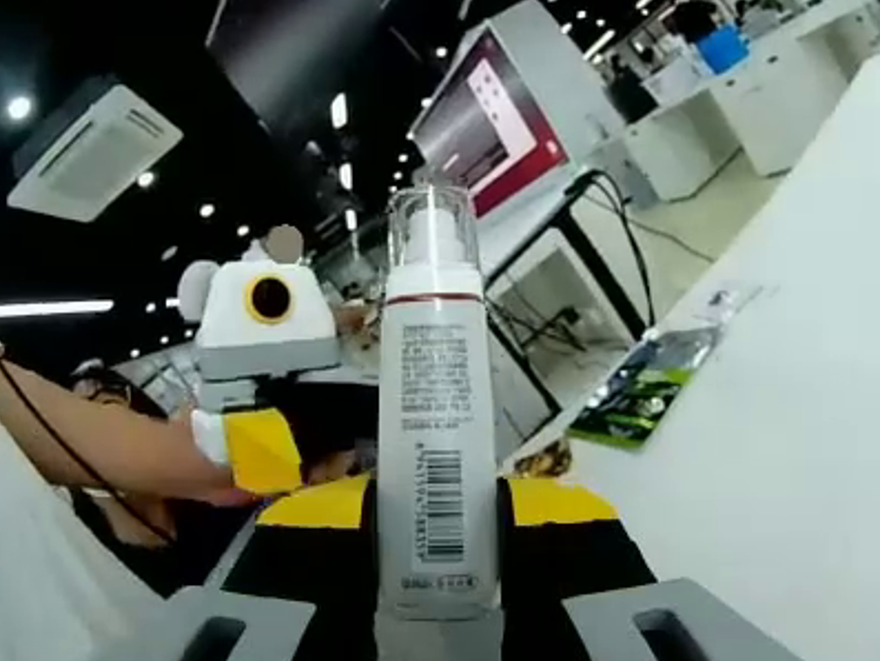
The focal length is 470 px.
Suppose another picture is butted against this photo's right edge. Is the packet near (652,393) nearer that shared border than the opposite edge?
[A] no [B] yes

[B] yes

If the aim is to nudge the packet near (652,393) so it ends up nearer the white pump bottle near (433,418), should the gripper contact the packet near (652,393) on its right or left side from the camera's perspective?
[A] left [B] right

[B] right

